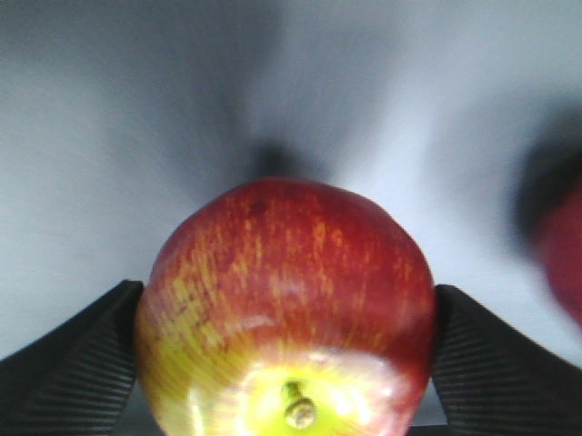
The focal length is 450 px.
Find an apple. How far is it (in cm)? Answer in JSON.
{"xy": [285, 317], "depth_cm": 9.0}
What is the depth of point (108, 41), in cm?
17.1
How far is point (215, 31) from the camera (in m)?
0.17
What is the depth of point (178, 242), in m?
0.11
